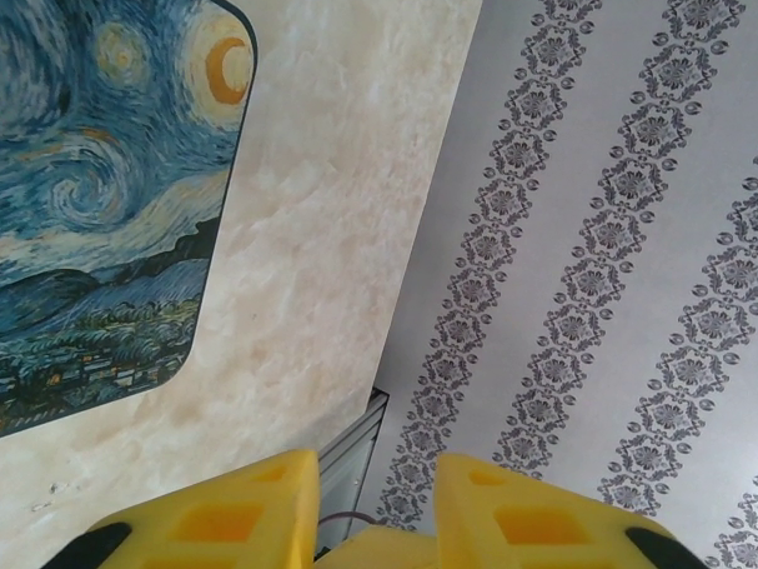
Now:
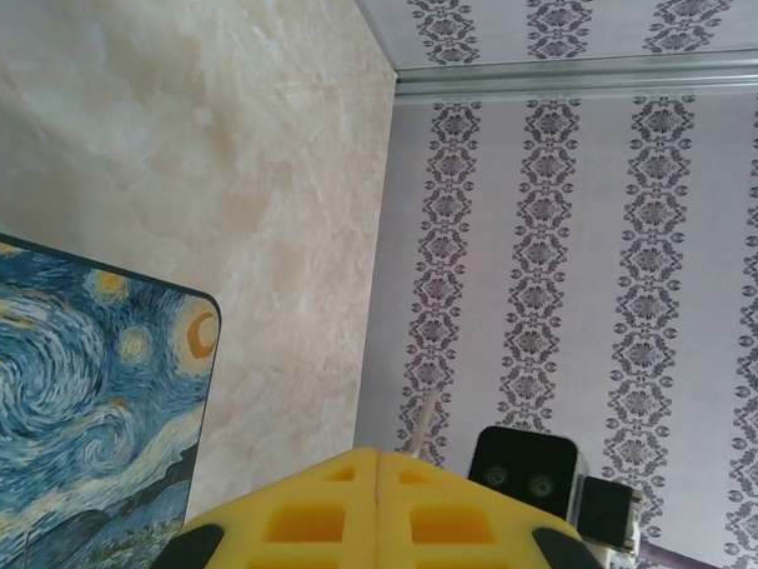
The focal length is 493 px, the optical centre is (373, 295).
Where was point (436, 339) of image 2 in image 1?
[520, 165]
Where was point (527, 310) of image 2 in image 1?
[638, 146]
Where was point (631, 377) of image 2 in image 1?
[742, 243]
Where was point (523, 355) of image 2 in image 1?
[618, 199]
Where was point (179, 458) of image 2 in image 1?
[193, 230]
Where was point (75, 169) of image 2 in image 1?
out of view
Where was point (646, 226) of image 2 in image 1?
out of view
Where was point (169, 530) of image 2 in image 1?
[181, 311]
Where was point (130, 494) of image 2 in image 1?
[127, 261]
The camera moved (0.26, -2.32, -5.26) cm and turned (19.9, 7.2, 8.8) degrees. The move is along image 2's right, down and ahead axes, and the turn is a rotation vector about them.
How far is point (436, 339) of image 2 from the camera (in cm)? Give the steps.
Match in image 1: (520, 165)
Lens distortion: small
With the camera's turn undone = (520, 165) rotated by (-19.9, -7.2, -8.8) degrees = (443, 325)
Parallax in y = 325 − 339 = -14 px
Pixels from centre = 325 − 295 = 30 px
Depth = (focal length × move down − pixels from centre × move ahead) / parallax = (493 × (-2.32) − 30 × (-5.26)) / (-14) = (-1143.76 − (-157.8)) / (-14) = -985.96 / (-14) = 70.4 cm
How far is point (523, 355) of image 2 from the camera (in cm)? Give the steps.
Match in image 1: (618, 199)
Lens distortion: small
With the camera's turn undone = (618, 199) rotated by (-19.9, -7.2, -8.8) degrees = (538, 343)
Parallax in x = 538 − 523 = 15 px
Pixels from centre = 538 − 373 = 165 px
Depth = (focal length × move right − pixels from centre × move ahead) / parallax = (493 × 0.26 − 165 × (-5.26)) / 15 = (128.18 − (-867.9)) / 15 = 996.08 / 15 = 66.4 cm
